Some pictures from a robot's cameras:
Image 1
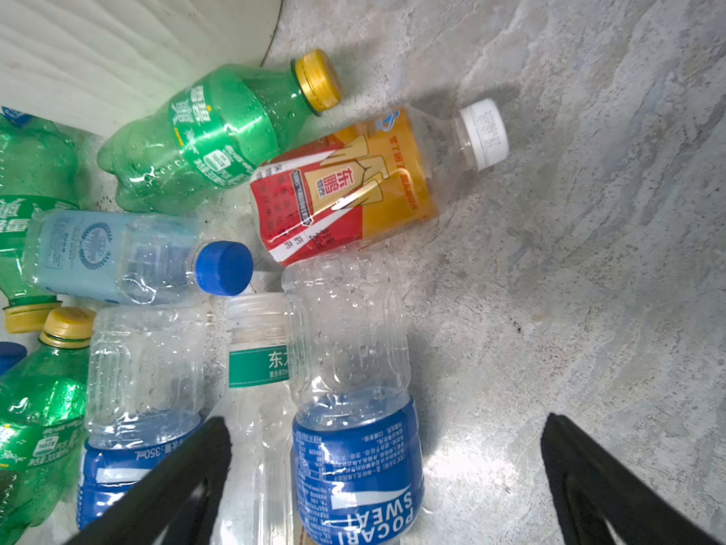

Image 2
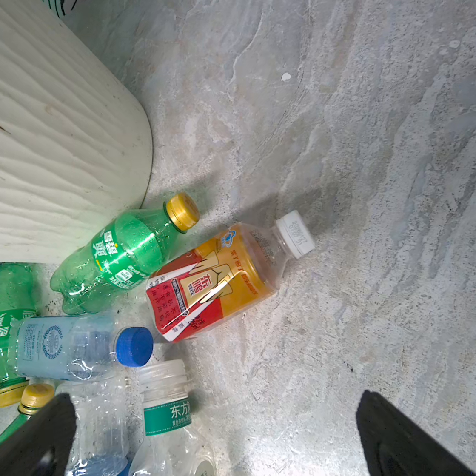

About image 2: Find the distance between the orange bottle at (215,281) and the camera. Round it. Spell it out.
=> twenty centimetres
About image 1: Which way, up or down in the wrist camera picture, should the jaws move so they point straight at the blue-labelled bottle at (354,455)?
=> down
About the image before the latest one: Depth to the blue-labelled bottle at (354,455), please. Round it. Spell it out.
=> fourteen centimetres
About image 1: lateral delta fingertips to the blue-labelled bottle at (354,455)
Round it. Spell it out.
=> left by one centimetre
